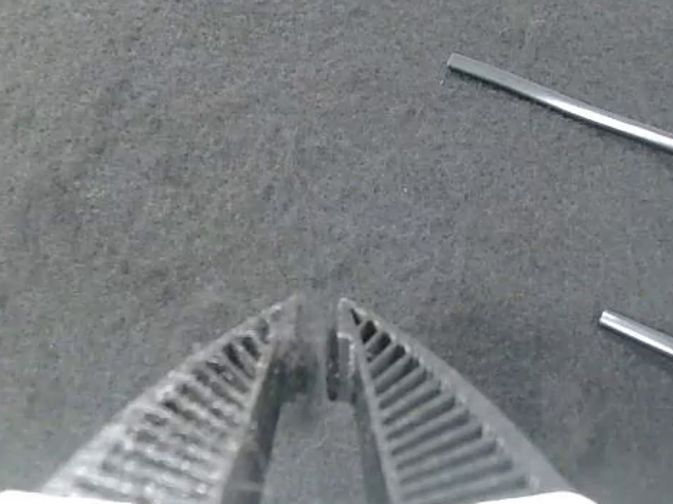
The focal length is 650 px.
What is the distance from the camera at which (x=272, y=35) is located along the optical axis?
19.9 cm

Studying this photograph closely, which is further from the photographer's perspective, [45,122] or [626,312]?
[45,122]

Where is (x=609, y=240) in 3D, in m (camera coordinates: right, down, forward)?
(0.070, -0.003, 0.167)

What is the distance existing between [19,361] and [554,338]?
13.6cm

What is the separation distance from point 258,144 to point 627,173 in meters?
0.102

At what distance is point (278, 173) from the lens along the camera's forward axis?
0.601 feet

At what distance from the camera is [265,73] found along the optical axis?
7.67 inches

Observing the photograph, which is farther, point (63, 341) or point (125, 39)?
point (125, 39)

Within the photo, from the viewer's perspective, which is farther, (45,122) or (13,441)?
(45,122)

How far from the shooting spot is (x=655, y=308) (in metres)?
0.160

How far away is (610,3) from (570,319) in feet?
0.325

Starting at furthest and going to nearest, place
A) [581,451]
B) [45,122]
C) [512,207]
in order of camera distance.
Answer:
[45,122], [512,207], [581,451]

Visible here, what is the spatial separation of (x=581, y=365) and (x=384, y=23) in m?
0.114

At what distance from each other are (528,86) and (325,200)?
0.220 ft

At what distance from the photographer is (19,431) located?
0.167m

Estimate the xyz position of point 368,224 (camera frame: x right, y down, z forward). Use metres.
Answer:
(0.009, -0.007, 0.175)

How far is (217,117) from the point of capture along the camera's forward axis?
0.192 metres

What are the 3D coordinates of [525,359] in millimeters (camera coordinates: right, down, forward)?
(46, 26, 159)

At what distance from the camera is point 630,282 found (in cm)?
16.2

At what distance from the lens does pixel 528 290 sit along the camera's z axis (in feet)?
0.540

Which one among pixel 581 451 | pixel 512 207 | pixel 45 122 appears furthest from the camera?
pixel 45 122

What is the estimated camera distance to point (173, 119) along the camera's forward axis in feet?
0.633
